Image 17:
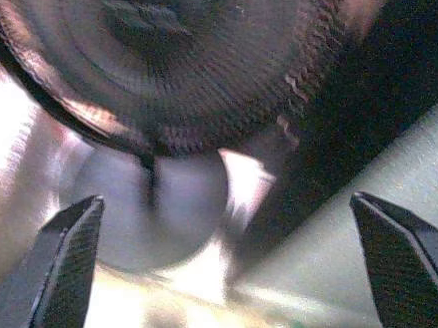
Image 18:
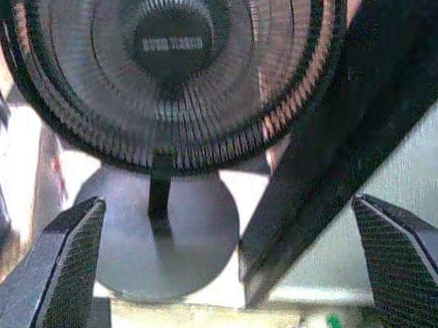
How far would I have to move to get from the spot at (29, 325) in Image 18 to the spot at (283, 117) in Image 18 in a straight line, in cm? About 43.6 centimeters, straight-line.
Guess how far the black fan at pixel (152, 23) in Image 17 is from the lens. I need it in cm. Close to 37.3 centimeters.
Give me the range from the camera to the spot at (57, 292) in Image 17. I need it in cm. The camera is 7.4 centimeters from the spot at (57, 292) in Image 17.
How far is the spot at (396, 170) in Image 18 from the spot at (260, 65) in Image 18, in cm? It comes to 17.1 centimeters.
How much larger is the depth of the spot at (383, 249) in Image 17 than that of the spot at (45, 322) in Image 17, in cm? Approximately 3.1 centimeters.
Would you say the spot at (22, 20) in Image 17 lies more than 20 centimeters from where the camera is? Yes
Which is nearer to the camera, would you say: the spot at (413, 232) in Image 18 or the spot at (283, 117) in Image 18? It looks like the spot at (413, 232) in Image 18 is nearer.
